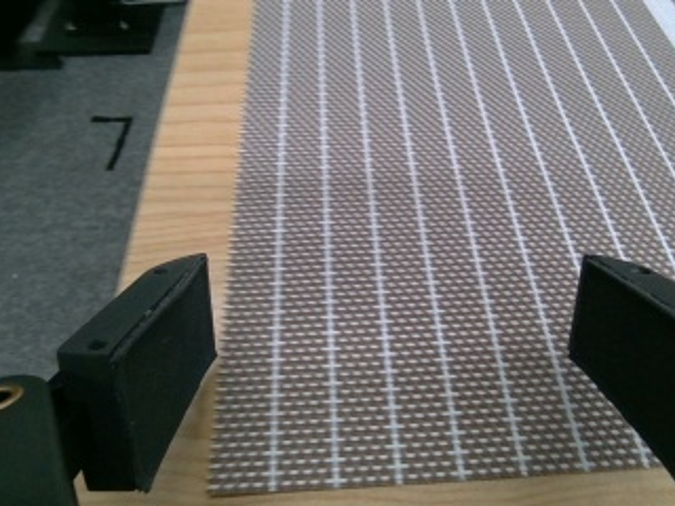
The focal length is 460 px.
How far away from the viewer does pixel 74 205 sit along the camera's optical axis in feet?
3.125

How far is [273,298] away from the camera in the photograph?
0.114 metres

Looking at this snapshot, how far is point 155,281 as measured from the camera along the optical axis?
3.21 inches

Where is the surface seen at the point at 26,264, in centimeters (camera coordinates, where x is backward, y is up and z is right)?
(-88.3, -2.2, -59.4)

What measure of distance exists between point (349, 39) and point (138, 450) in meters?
0.149

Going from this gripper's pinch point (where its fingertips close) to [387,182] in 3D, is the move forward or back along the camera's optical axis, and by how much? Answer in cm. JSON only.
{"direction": "forward", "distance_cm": 2.0}

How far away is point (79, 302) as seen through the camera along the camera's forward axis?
838 millimetres

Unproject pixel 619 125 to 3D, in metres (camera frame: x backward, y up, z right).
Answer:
(-0.141, 0.040, 0.089)

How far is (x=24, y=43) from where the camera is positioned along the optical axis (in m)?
1.213

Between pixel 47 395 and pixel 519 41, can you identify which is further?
pixel 519 41

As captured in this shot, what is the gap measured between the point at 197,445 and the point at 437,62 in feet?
0.458

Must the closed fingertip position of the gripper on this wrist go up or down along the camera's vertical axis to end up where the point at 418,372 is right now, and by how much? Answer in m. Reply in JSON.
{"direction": "down", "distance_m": 0.021}

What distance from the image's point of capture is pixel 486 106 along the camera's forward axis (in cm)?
14.6

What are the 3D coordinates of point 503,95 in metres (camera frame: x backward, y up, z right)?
(-0.149, 0.052, 0.055)

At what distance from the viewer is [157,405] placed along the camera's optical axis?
0.071 meters

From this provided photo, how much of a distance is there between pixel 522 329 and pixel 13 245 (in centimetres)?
104.8

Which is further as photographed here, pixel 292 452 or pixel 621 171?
pixel 621 171

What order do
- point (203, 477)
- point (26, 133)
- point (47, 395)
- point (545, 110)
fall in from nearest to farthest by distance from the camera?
point (47, 395) → point (203, 477) → point (545, 110) → point (26, 133)

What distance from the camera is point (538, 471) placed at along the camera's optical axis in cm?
9.2

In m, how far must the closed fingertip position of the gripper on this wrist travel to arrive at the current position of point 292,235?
0.030

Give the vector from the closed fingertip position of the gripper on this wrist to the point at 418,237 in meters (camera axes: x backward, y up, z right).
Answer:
(-0.010, 0.011, 0.008)

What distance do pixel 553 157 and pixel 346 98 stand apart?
0.067m

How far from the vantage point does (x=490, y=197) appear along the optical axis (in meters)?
0.128

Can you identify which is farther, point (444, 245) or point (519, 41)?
point (519, 41)

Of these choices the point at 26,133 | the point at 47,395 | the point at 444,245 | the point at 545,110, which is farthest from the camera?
the point at 26,133

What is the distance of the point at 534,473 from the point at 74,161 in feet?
3.728

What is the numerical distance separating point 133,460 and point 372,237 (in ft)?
0.251
